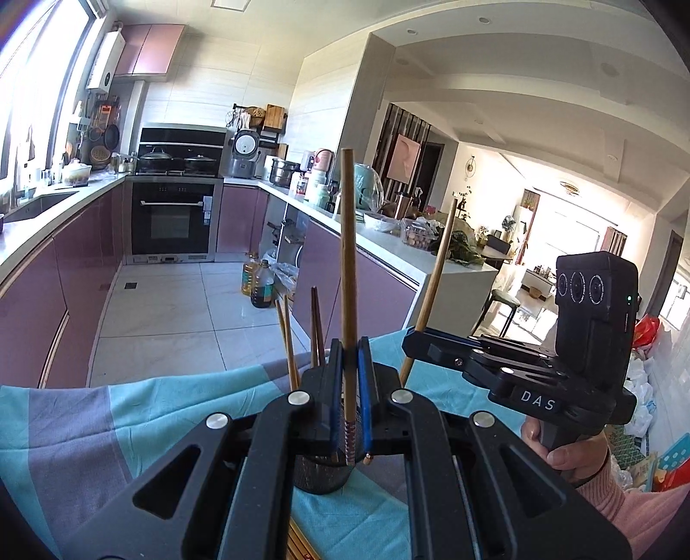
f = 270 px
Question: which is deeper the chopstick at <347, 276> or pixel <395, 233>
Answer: Pixel <395, 233>

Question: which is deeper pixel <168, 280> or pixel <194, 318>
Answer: Pixel <168, 280>

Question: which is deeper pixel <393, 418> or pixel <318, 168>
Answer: Pixel <318, 168>

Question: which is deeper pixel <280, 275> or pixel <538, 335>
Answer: Pixel <538, 335>

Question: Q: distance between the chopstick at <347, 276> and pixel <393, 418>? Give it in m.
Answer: ~0.06m

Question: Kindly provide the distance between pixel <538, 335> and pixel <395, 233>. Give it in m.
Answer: ~3.50m

